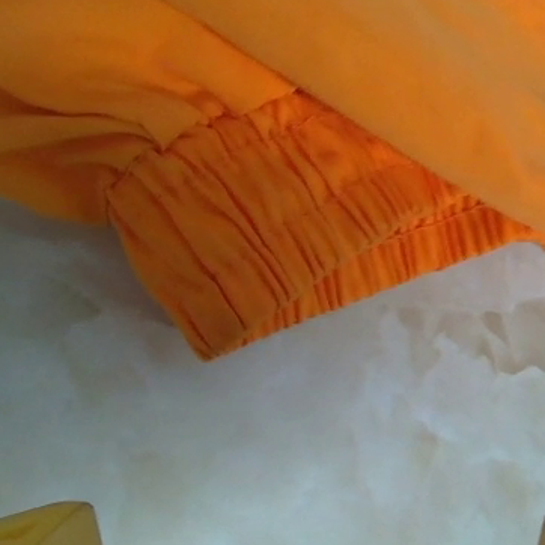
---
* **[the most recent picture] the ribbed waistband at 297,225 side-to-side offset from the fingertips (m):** left by 0.005
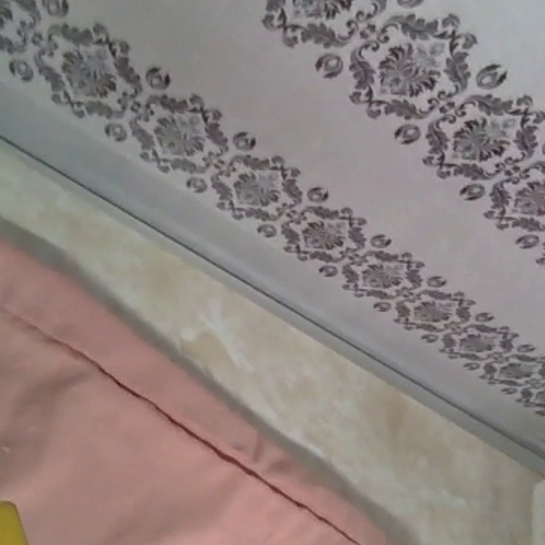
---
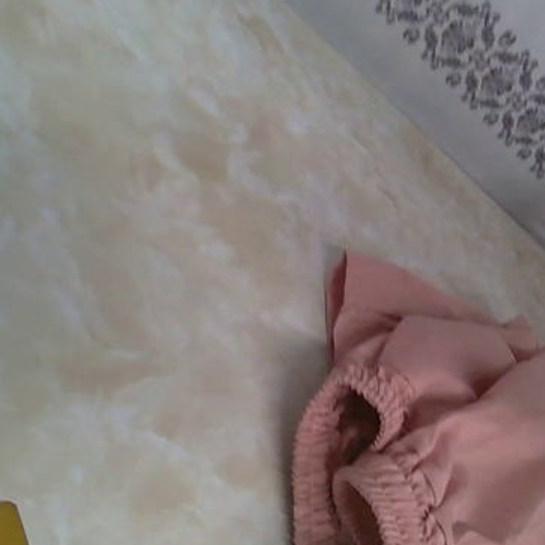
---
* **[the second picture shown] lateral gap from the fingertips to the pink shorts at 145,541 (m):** left by 0.102
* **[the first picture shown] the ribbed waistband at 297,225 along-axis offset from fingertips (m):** 0.058
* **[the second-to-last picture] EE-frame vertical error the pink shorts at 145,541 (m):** down by 0.196
